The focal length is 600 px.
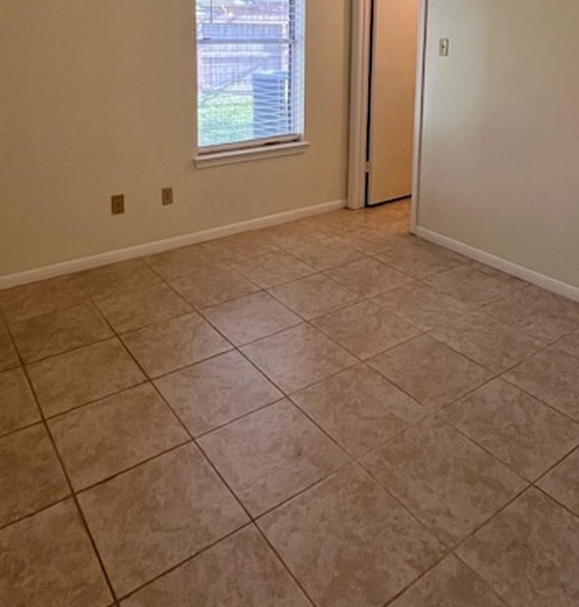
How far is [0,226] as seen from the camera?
11.2 ft

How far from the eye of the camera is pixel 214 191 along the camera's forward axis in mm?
4186

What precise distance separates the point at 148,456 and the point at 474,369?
1443 mm

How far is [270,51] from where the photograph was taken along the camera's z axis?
4.14m

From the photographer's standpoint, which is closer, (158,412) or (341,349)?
(158,412)

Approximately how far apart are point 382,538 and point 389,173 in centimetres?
374

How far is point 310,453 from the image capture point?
7.18 feet

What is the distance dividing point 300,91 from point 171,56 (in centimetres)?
106

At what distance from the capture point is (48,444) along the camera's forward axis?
2236 mm

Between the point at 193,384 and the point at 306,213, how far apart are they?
2.45m

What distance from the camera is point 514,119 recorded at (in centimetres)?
347

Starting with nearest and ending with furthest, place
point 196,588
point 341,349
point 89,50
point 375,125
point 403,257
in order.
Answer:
point 196,588 → point 341,349 → point 89,50 → point 403,257 → point 375,125

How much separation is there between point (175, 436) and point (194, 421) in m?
0.11

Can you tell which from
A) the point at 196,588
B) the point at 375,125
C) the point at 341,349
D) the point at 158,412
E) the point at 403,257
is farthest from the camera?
the point at 375,125

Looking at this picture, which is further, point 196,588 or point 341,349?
point 341,349

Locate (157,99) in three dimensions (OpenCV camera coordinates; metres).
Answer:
(-0.84, -1.30, 3.72)

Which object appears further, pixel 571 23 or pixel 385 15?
pixel 385 15

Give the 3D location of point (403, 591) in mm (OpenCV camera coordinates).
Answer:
(306, 759, 1674)

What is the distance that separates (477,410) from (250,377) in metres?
0.95

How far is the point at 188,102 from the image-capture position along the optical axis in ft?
12.6

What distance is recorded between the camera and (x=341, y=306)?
10.8 feet

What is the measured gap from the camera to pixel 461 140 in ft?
12.6

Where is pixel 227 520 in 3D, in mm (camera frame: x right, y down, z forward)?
(-187, 653, 1903)
